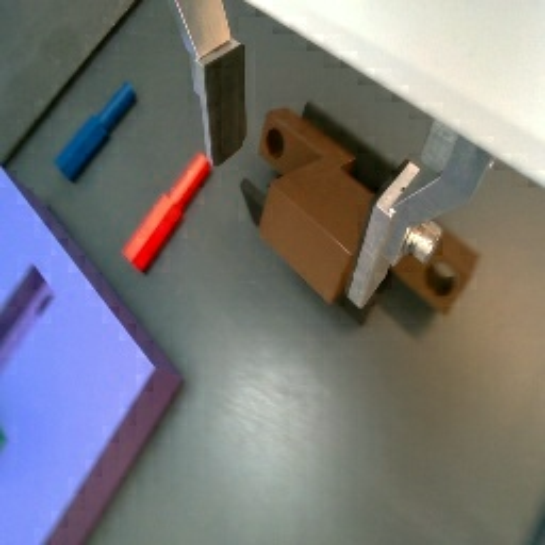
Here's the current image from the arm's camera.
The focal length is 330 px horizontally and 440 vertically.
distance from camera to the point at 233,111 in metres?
The depth is 0.161 meters.

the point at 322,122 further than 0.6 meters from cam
No

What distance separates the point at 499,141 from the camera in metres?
The point at 499,141 sits about 0.062 meters away.

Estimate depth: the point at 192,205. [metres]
0.324 meters or so.

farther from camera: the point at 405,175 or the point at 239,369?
the point at 239,369

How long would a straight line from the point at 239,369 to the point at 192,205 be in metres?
That's roughly 0.130 meters.

